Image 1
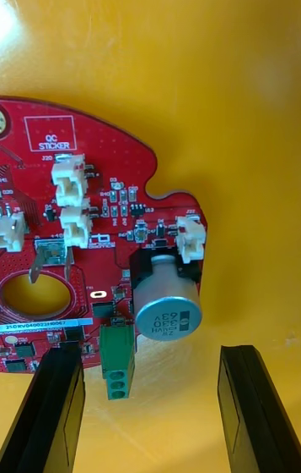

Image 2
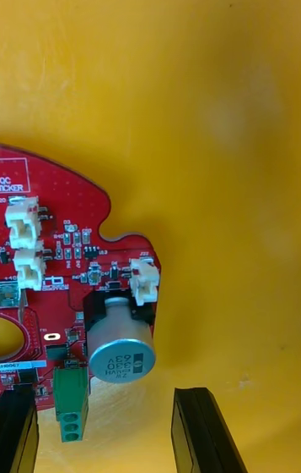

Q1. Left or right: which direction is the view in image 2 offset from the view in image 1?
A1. right

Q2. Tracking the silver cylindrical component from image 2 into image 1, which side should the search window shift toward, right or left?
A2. right

